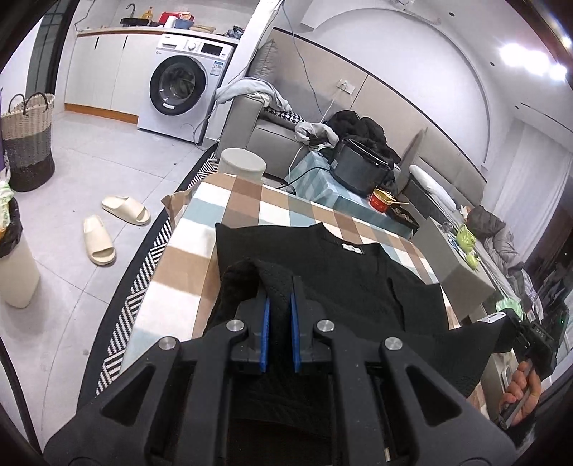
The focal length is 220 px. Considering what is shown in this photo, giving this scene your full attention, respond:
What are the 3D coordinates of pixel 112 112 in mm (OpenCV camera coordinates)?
(-1731, -1184, 1531)

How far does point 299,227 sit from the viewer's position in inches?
19.03

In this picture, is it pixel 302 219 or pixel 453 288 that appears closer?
pixel 302 219

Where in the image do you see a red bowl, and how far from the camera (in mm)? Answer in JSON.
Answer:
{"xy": [381, 200], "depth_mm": 1103}

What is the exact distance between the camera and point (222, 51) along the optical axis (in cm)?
129.5

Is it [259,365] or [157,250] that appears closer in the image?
[259,365]

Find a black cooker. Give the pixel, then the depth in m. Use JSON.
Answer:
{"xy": [362, 168], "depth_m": 1.104}

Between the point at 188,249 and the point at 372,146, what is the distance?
147.8cm

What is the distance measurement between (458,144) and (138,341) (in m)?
3.695

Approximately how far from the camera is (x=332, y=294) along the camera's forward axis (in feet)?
1.202

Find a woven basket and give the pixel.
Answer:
(28, 140)

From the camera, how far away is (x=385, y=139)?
73.10 inches

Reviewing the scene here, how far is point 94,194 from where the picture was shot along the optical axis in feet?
2.957

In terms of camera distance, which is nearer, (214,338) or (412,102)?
(214,338)

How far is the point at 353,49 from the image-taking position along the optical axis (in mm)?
1693

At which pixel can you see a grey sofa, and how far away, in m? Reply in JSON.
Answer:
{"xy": [265, 132], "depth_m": 1.507}

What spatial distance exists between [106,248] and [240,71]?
1.574 meters

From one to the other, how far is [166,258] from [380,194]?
117.9 centimetres

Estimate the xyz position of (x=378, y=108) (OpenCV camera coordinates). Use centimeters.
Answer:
(112.3, -136.8, 208.8)

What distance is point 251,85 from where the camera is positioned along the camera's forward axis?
4.318 feet

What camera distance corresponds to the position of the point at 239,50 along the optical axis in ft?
4.299

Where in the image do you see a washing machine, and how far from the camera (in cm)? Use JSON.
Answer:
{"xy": [182, 85], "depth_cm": 142.3}

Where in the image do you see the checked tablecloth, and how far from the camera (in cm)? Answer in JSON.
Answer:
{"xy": [250, 200], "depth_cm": 50.9}
